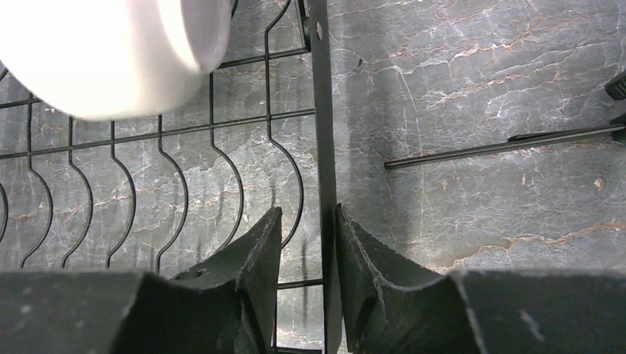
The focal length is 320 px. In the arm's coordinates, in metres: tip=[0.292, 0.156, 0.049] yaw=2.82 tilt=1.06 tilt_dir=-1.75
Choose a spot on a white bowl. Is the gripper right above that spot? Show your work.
White bowl: at (114, 58)
Where the gripper would land: (324, 216)
Gap right in the picture ~ -0.058 m
Gap up in the picture ~ 0.053 m
Picture right, in the arm's axes = (cos(yaw), sin(yaw)) = (cos(2.82), sin(2.82)) = (-0.949, 0.316)
Picture up, in the arm's axes = (-sin(yaw), cos(yaw)) = (-0.316, -0.949)
Move = gap right * picture right + gap up * picture up = -0.058 * (-0.949, 0.316) + 0.053 * (-0.316, -0.949) = (0.038, -0.069) m
Goal = tip + move = (0.292, 0.156) + (0.038, -0.069) = (0.330, 0.087) m
Length of the move = sqrt(0.038**2 + (-0.069)**2) = 0.079 m
Lined up (within 0.02 m)? 0.079 >= 0.02, so no
